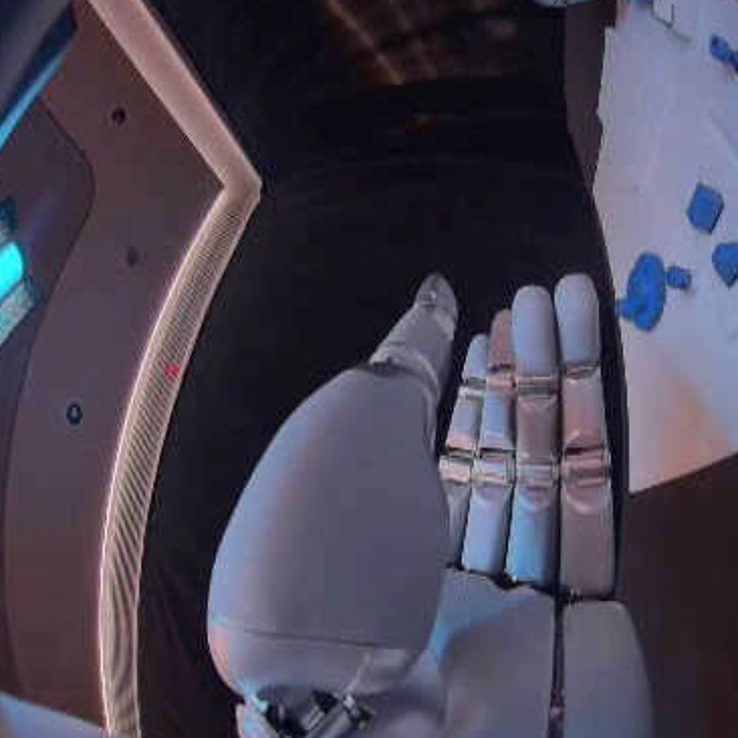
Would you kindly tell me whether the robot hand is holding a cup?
No, the robot hand isn't holding a cup.
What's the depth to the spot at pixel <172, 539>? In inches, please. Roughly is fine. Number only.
43
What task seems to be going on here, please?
The robot hand is held open near some small objects, perhaps about to pick one up, though it isn't touching any of them yet.
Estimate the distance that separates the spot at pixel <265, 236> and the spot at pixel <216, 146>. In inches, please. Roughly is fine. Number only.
28
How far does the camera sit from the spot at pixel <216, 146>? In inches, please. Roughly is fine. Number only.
55
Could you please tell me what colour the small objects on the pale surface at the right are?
Blue
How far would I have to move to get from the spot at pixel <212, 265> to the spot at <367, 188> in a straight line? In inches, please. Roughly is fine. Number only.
41
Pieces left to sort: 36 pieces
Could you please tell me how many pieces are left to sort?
There are 36 pieces left to sort.
